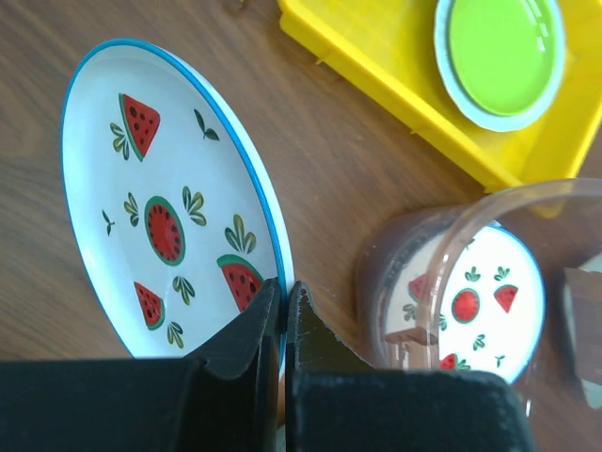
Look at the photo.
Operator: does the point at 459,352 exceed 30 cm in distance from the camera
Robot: yep
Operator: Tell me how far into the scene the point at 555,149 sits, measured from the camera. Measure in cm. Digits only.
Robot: 43.5
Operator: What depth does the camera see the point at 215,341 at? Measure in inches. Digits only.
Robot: 3.4
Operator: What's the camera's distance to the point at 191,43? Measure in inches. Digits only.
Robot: 12.6
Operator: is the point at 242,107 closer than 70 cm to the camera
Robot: yep
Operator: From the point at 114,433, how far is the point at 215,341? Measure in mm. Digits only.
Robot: 57
